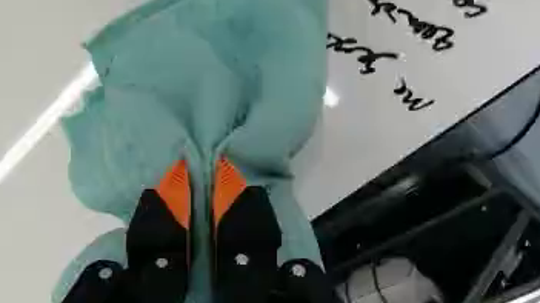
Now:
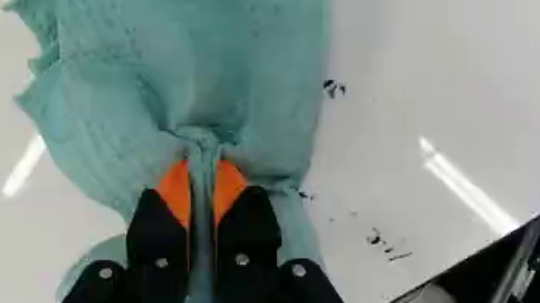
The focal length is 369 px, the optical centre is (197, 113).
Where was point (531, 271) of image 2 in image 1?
[519, 252]
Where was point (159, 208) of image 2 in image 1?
on the gripper
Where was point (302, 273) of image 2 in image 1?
on the gripper
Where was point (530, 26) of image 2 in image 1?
out of view
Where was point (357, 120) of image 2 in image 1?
out of view
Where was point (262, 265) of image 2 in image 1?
on the gripper
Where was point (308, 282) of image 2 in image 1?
on the gripper
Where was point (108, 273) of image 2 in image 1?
on the gripper
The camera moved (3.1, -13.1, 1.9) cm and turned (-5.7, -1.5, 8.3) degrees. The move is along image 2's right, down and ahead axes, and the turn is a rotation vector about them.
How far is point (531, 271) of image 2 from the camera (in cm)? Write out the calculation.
In image 1: (519, 252)
Lens distortion: too large to triangulate
Depth by eye ≈ 47.0 cm
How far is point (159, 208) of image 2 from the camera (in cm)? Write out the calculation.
In image 1: it moves with the camera, so can't triangulate
Depth by eye ≈ 13.9 cm
